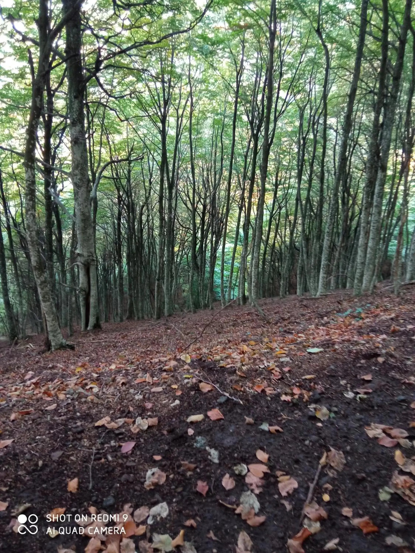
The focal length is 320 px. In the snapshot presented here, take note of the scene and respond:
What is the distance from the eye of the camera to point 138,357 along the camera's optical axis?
16.3 feet

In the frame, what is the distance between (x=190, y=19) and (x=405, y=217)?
7442mm

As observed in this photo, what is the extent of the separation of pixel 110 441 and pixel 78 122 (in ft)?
22.4

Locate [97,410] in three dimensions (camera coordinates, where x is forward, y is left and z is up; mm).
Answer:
(3066, 1056, -1289)

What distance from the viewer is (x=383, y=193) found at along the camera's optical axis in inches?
278

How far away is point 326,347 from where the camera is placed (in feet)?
13.3

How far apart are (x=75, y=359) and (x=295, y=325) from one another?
3908mm

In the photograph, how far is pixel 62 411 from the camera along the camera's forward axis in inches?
121

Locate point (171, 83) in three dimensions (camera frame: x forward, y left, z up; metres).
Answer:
(9.60, 1.08, 5.82)

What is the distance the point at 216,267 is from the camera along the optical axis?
27.2 m

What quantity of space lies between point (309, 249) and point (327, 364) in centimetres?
1495

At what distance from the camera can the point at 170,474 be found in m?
2.38

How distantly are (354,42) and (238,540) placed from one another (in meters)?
12.2

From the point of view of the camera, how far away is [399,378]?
3.14m

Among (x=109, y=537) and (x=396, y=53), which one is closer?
(x=109, y=537)

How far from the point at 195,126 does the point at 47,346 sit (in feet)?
33.8

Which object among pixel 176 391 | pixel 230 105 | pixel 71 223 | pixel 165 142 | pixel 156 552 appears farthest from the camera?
pixel 71 223

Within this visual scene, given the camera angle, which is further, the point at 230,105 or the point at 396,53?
the point at 230,105

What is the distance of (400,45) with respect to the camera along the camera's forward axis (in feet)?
20.5

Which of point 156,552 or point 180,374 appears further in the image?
point 180,374

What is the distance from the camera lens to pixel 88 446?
260 centimetres

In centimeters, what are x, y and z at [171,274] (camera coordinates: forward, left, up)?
(1387, 155, 8)

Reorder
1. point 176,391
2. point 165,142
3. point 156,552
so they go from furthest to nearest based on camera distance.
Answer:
point 165,142 > point 176,391 > point 156,552
